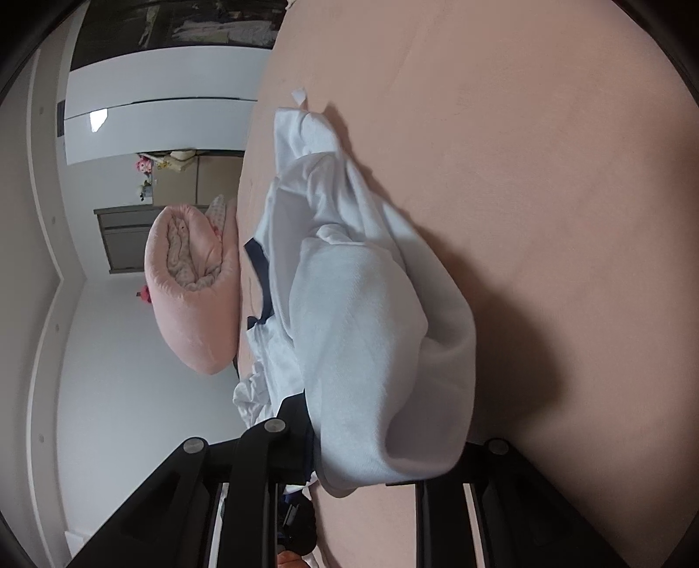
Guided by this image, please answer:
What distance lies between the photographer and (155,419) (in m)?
1.652

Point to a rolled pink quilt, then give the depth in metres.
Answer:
(192,289), 0.898 metres

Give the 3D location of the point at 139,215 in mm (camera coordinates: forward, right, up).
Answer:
(2126, -2232, 973)

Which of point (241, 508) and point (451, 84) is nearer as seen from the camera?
point (241, 508)

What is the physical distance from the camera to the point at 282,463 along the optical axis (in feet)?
0.217

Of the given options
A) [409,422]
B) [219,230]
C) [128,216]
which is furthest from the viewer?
[128,216]

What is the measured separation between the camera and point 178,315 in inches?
34.64

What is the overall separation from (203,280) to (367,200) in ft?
3.392

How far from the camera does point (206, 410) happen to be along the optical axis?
1.922 meters

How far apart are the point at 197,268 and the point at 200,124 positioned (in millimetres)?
1343

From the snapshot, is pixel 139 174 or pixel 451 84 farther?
pixel 139 174

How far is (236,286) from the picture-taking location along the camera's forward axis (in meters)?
1.007

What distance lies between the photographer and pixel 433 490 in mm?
55

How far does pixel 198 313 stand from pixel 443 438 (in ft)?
3.339

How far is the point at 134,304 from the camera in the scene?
2314mm

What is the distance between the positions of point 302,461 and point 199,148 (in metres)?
2.287

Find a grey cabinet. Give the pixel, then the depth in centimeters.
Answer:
[127,236], 223.6 centimeters

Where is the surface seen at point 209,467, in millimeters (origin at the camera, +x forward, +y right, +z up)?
(63, -42, -48)

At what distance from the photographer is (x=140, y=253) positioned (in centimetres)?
247.4
